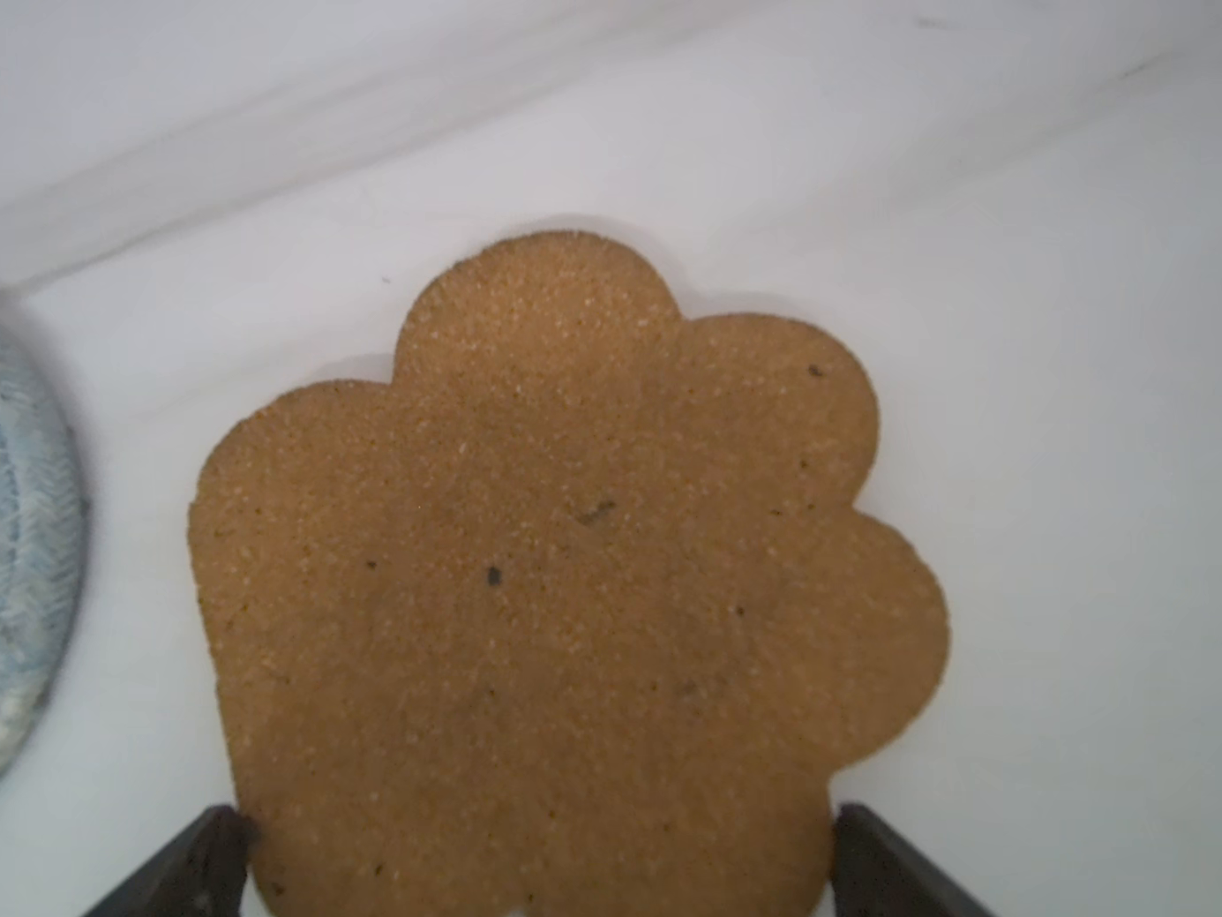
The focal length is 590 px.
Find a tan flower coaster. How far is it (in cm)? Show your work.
Position in the image: (558, 597)
Opposite edges: (217, 692), (913, 547)
Size in the image = √((913 − 217)² + (692 − 547)²) = 711 px
Real size ≈ 11.5 cm
Distance from the camera = focal length × real size / size in the image = 590 × 11.5 / 711 = 9.5 cm
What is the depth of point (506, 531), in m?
0.098
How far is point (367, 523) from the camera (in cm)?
9.8
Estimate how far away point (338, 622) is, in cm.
9.7
